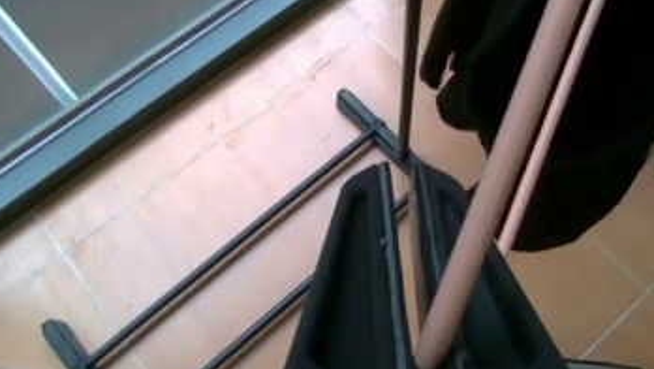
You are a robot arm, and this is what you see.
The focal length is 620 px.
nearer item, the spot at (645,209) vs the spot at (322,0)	the spot at (645,209)
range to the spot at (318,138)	4.3 feet
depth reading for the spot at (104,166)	4.4 feet
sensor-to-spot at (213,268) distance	4.0 feet
